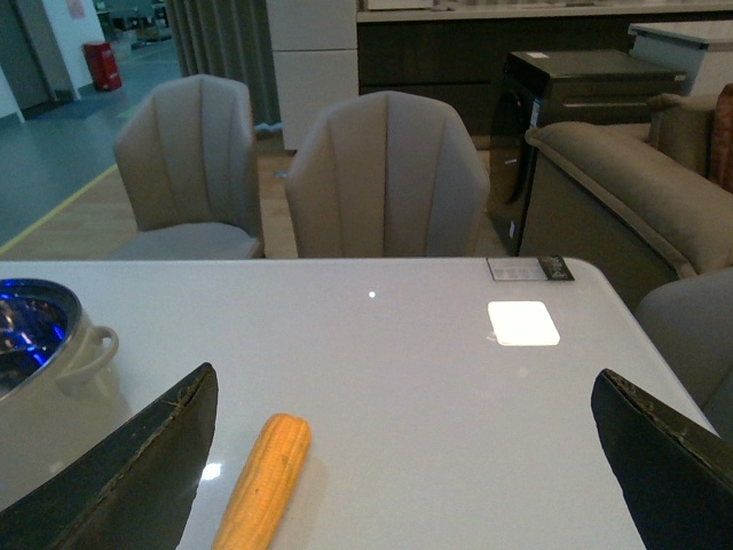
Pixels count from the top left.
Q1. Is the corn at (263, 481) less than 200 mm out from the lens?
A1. no

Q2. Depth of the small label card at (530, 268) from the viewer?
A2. 811 mm

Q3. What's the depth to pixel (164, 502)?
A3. 79 mm

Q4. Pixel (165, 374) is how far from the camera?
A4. 590 mm

